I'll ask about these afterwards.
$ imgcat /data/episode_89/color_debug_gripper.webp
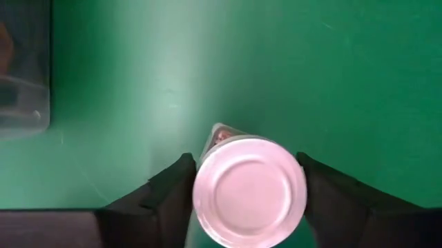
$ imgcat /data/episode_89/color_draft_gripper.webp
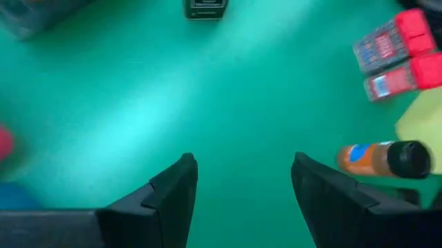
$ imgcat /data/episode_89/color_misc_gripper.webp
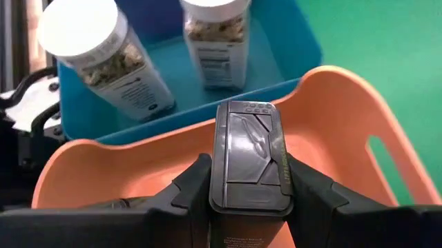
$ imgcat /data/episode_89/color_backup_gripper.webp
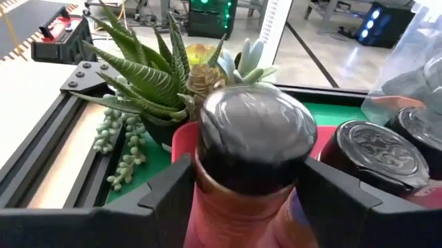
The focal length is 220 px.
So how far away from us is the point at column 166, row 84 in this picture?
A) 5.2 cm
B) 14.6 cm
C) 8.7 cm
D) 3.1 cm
B

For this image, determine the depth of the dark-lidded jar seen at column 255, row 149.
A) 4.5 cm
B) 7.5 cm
B

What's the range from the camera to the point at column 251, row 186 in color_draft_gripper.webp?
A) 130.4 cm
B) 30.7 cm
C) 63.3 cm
B

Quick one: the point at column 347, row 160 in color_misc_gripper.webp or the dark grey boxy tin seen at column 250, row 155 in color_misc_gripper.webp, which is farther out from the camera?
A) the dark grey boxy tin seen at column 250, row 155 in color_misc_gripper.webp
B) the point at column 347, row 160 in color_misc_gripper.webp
B

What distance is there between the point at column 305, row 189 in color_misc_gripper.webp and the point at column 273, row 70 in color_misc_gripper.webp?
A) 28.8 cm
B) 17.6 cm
B

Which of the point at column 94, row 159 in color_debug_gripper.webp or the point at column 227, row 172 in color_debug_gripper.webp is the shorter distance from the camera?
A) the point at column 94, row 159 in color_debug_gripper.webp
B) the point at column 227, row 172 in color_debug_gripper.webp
B

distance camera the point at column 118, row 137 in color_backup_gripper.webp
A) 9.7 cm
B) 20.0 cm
B

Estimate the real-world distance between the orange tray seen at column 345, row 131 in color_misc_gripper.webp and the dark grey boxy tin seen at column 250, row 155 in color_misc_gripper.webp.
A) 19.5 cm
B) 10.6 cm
B

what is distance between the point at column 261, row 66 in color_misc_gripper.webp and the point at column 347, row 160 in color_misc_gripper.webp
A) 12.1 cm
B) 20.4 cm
A

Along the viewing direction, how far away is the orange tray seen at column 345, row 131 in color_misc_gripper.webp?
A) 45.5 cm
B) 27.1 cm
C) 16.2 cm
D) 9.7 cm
C

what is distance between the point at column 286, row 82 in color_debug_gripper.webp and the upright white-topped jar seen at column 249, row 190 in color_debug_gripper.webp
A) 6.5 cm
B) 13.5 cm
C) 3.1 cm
B

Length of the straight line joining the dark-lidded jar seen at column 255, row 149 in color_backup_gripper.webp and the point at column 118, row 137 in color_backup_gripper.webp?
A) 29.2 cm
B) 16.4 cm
B

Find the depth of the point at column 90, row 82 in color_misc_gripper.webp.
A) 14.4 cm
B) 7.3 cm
A

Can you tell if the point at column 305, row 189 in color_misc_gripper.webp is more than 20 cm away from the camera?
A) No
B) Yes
A

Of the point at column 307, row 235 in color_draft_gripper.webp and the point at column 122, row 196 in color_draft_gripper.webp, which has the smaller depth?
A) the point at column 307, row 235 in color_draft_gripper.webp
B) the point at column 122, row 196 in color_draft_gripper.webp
B

